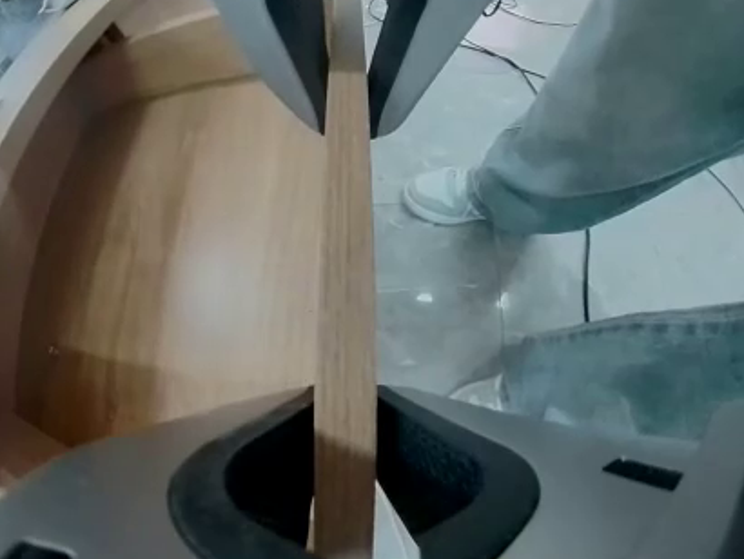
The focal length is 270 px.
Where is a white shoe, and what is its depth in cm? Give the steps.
Position in the image: (440, 196)
Edge pixels: (434, 170), (447, 223)
Size in the image = √((447 − 434)² + (223 − 170)²) = 55 px
True size ≈ 10.2 cm
Depth = focal length × true size ÷ size in the image = 270 × 10.2 ÷ 55 = 50.1 cm
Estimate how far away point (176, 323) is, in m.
0.15
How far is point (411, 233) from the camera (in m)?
0.51
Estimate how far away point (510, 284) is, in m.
0.45
